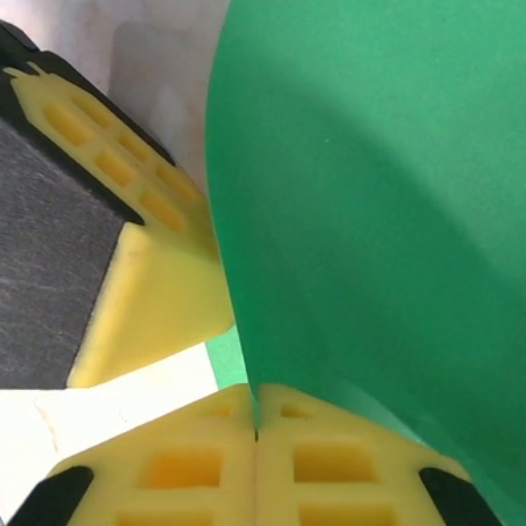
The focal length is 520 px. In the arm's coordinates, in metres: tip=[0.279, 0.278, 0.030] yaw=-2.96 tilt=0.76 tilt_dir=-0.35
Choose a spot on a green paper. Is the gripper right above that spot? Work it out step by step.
Green paper: pixel (443, 115)
Where the gripper would land: (327, 371)
Gap right in the image ≈ 0.024 m
Gap up in the image ≈ 0.053 m
Image right, in the arm's axes = (cos(yaw), sin(yaw)) = (cos(-2.96), sin(-2.96)) = (-0.984, -0.181)
Image up, in the arm's axes = (-sin(yaw), cos(yaw)) = (0.181, -0.984)
Move = gap right * image right + gap up * image up = 0.024 * (-0.984, -0.181) + 0.053 * (0.181, -0.984) = (-0.014, -0.056) m
New position = tip + move = (0.279, 0.278) + (-0.014, -0.056) = (0.265, 0.222) m
Length of the move = sqrt((-0.014)^2 + (-0.056)^2) = 0.058 m
Lined up (within 0.02 m)? 0.058 >= 0.02, so no
